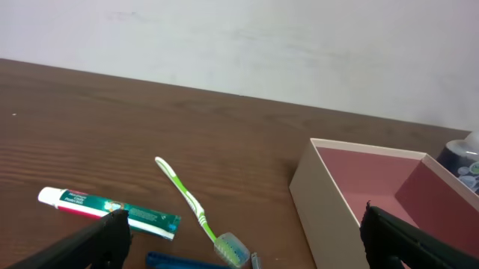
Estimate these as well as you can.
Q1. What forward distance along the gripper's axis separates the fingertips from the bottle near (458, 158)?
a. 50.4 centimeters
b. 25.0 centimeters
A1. b. 25.0 centimeters

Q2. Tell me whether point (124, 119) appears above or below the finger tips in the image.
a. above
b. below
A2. a. above

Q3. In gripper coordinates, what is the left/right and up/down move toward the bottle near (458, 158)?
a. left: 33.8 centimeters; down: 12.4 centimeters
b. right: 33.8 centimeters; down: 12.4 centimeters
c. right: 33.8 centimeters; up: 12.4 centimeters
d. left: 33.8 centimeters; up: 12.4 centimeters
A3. b. right: 33.8 centimeters; down: 12.4 centimeters

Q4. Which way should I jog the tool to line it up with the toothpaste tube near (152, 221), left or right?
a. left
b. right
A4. a. left

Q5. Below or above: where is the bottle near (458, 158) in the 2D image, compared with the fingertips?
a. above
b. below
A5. a. above

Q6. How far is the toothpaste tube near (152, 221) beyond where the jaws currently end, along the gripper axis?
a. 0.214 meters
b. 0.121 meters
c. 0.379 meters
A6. b. 0.121 meters

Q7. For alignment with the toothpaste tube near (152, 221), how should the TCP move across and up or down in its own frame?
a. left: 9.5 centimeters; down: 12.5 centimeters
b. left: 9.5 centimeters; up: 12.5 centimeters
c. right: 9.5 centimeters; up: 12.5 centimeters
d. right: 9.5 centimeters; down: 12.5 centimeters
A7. a. left: 9.5 centimeters; down: 12.5 centimeters

